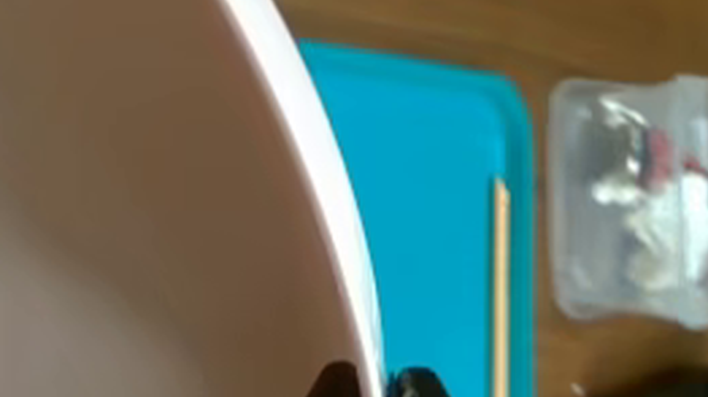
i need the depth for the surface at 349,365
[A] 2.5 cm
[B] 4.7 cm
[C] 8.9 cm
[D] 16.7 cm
C
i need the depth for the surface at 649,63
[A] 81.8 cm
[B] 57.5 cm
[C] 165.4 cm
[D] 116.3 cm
A
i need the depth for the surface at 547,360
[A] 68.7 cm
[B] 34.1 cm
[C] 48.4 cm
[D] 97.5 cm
A
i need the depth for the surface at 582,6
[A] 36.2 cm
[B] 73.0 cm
B
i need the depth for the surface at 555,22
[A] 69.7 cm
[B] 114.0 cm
A
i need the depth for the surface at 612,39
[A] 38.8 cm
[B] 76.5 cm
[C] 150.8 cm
B
